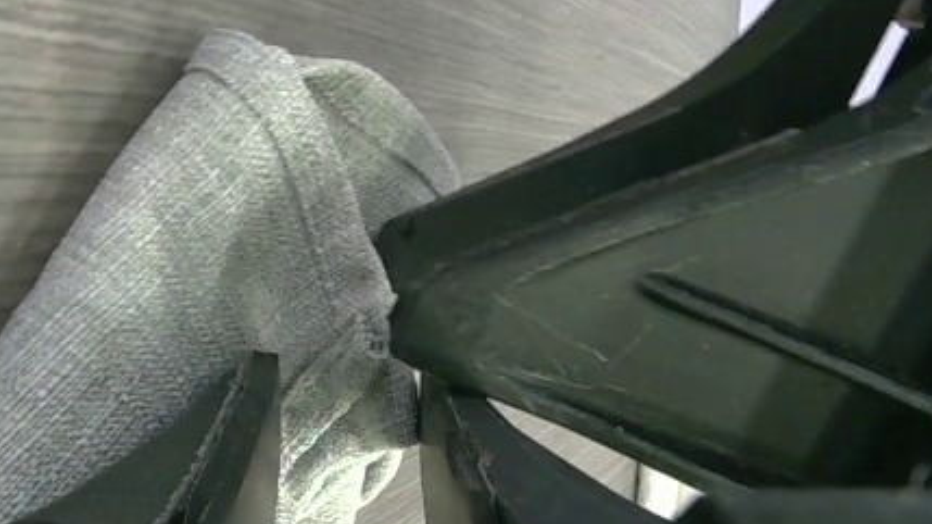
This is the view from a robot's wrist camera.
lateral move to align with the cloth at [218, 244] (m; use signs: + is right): -0.02
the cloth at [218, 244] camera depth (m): 0.14
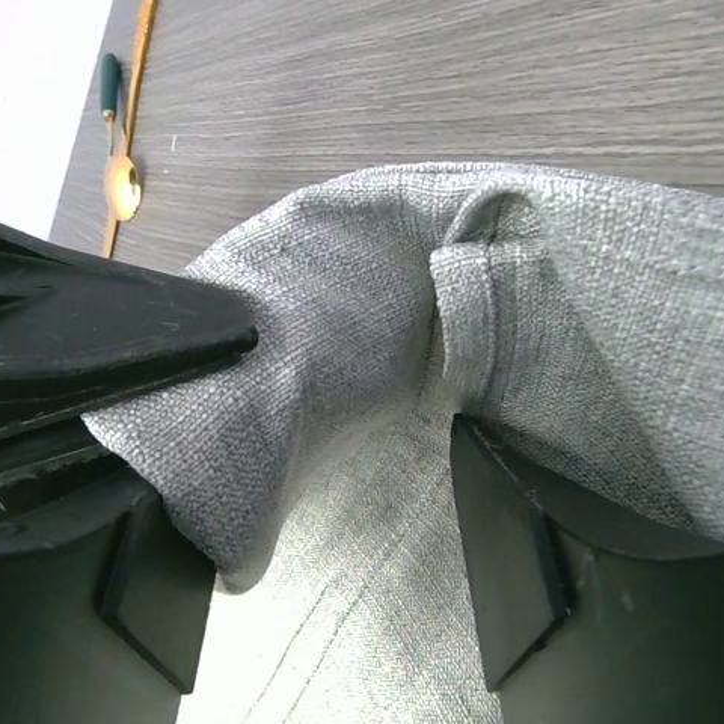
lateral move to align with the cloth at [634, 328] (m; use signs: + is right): +0.06
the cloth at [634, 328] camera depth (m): 0.11
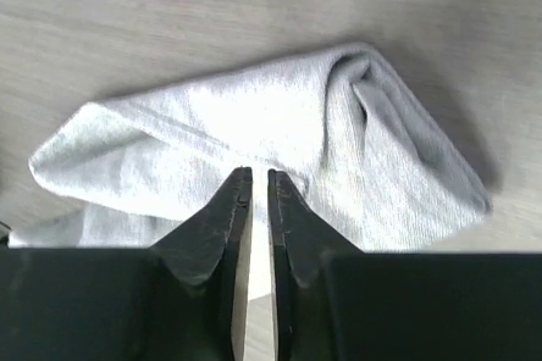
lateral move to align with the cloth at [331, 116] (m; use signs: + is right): +0.03
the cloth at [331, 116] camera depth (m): 0.18
